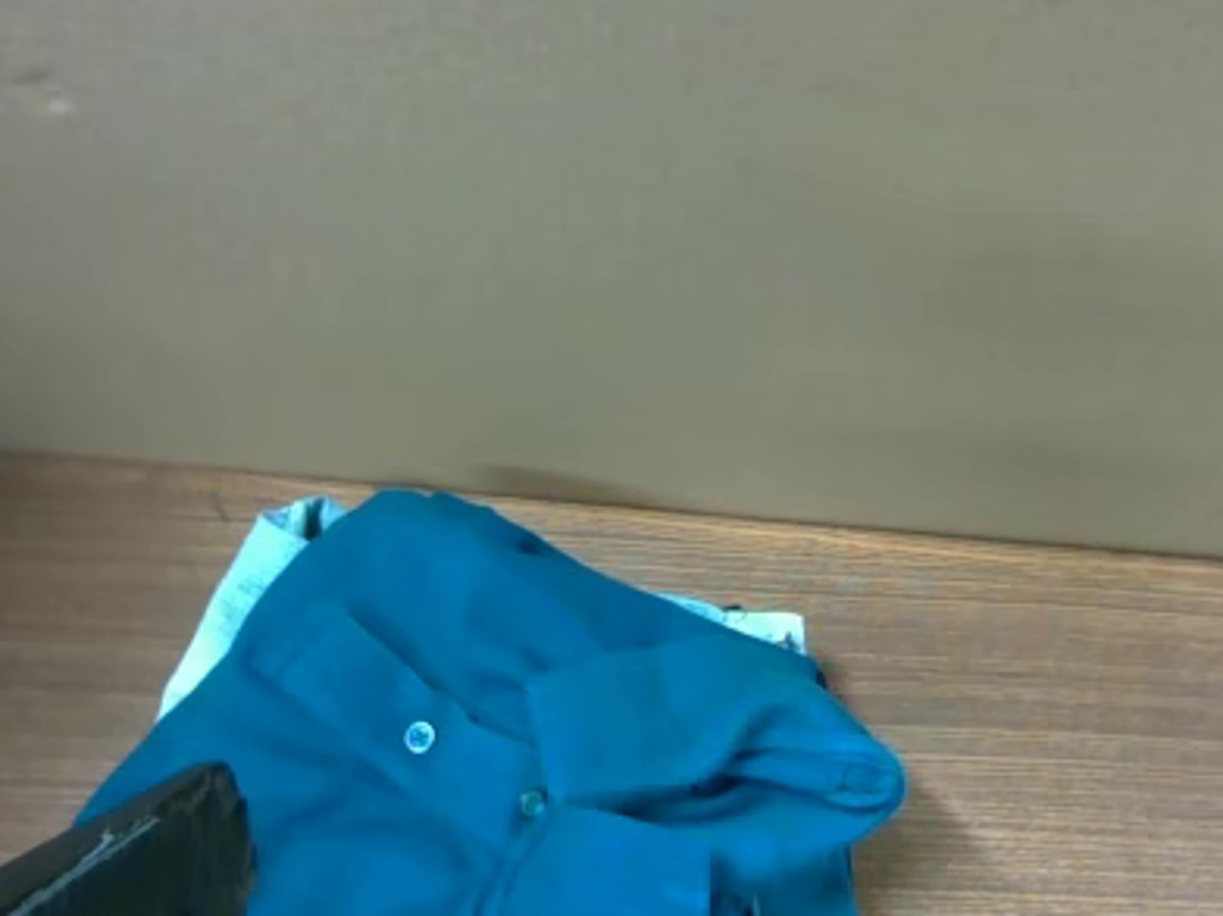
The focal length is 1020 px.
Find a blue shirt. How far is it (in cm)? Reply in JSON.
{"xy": [570, 783], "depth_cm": 34.2}
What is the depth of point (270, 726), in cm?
36.8
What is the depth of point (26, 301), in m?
0.460
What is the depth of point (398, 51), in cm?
32.8
